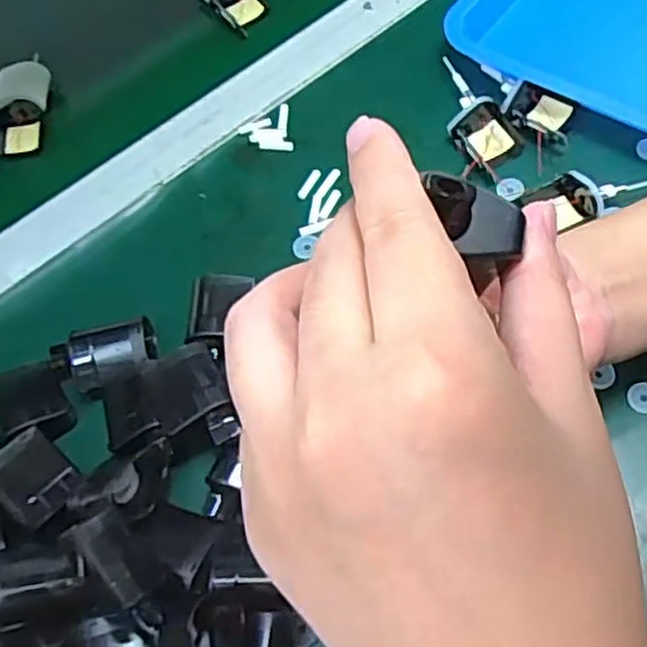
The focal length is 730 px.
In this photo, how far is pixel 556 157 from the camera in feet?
1.516

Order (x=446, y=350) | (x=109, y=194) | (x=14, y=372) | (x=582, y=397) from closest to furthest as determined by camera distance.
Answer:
(x=446, y=350) → (x=582, y=397) → (x=14, y=372) → (x=109, y=194)

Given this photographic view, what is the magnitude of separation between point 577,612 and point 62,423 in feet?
1.119

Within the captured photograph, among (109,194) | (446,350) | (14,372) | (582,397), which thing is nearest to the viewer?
(446,350)

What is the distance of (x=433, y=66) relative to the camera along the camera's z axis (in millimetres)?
524

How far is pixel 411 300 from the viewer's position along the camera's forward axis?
0.507 ft

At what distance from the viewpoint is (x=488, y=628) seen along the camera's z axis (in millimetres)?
147

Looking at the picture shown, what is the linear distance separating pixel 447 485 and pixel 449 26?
43.4cm

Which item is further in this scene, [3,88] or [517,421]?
[3,88]

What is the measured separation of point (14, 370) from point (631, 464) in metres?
0.339

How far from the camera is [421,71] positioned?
0.525 meters

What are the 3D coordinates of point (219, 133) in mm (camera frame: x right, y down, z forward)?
(-72, -135, 525)

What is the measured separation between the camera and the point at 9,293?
474mm

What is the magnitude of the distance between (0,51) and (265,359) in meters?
0.885

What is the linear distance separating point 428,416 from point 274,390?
46 mm

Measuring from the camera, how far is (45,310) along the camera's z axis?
0.462 m

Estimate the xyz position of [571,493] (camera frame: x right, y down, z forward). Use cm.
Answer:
(5.3, 3.6, 15.3)

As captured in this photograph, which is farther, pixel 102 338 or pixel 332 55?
pixel 332 55

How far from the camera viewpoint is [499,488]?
144 mm

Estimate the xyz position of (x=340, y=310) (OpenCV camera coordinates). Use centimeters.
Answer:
(0.4, -0.3, 16.8)

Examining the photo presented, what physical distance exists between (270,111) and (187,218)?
4.07 inches

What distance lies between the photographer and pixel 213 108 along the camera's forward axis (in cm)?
53.2

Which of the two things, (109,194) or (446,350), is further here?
(109,194)
